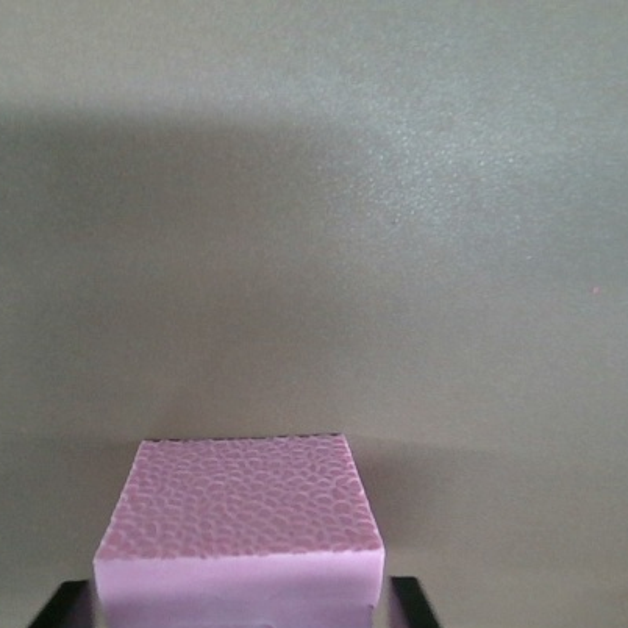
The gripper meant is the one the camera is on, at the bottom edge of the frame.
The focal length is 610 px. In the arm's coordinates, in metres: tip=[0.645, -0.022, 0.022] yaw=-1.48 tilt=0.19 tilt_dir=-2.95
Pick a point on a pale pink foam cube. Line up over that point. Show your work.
Pale pink foam cube: pixel (239, 558)
Where the gripper would land: (240, 597)
Gap right in the image ≈ 0.002 m
Gap up in the image ≈ 0.035 m
Image right, in the arm's axes = (cos(yaw), sin(yaw)) = (cos(-1.48), sin(-1.48)) = (0.091, -0.996)
Image up, in the arm's axes = (-sin(yaw), cos(yaw)) = (0.996, 0.091)
Move = gap right × image right + gap up × image up = 0.002 × (0.091, -0.996) + 0.035 × (0.996, 0.091) = (0.035, 0.001) m
New position = tip + move = (0.645, -0.022) + (0.035, 0.001) = (0.680, -0.021) m
Length of the move = √(0.035² + 0.001²) = 0.035 m
Already lined up (within 0.02 m)? 0.035 ≥ 0.02, so no
